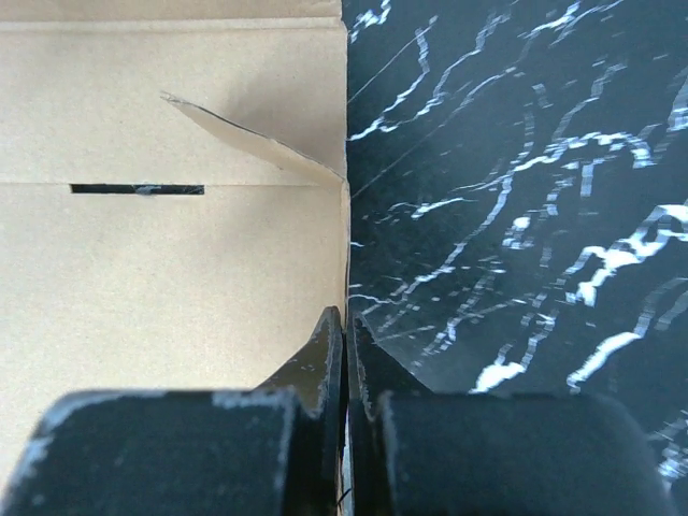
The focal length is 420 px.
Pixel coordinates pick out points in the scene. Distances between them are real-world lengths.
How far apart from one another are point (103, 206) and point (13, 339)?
0.250 ft

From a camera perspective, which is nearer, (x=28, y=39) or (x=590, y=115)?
(x=28, y=39)

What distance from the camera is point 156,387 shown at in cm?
19.2

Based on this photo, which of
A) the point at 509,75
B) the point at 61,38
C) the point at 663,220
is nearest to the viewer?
the point at 61,38

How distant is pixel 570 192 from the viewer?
0.229 m

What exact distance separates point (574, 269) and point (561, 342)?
4.2 centimetres

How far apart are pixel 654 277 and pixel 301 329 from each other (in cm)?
20.6

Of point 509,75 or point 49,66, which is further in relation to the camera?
point 509,75

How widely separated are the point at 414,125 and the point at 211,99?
9.8 centimetres

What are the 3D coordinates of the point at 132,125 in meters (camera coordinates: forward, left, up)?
(0.187, 0.096, 0.061)

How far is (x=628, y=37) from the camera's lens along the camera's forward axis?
225 millimetres

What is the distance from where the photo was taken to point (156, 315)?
0.190 meters

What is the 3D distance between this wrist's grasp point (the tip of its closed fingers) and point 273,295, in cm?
5.0

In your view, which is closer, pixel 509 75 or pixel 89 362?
pixel 89 362

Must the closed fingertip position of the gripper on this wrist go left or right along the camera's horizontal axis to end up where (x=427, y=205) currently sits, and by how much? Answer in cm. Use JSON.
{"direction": "right", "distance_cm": 4.2}

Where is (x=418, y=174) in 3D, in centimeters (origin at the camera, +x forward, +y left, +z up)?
(21.5, -3.6, 4.5)

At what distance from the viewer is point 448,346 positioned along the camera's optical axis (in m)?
0.226

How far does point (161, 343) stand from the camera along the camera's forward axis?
190mm

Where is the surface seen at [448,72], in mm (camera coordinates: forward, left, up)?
(213, -51, 96)

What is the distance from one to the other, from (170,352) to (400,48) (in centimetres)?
18.2

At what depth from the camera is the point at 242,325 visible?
0.189m

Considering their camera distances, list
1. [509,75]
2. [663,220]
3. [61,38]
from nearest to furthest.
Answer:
[61,38] → [509,75] → [663,220]

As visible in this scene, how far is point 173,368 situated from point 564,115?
0.773 ft

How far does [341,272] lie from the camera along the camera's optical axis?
0.186m

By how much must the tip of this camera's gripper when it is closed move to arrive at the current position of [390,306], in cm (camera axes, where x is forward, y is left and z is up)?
(7.0, -2.4, -0.4)

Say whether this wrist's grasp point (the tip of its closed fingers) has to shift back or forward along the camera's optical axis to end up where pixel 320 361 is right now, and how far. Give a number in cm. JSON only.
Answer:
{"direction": "back", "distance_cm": 5.4}

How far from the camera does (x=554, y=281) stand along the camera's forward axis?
0.762 feet
